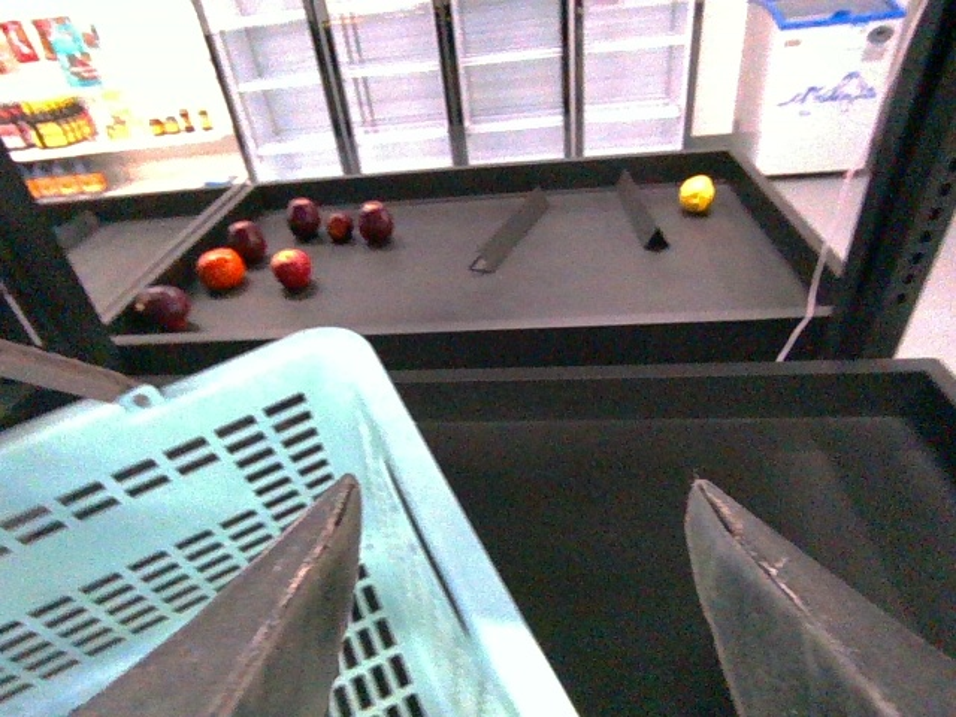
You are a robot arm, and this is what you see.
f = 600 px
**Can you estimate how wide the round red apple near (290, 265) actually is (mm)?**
68 millimeters

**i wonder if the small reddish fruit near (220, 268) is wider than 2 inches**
Yes

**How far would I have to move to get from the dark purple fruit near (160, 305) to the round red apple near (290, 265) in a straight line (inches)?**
9.0 inches

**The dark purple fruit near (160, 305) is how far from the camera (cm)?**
99.6 centimeters

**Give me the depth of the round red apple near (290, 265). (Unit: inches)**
42.8 inches

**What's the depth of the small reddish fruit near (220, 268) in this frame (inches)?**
43.9 inches

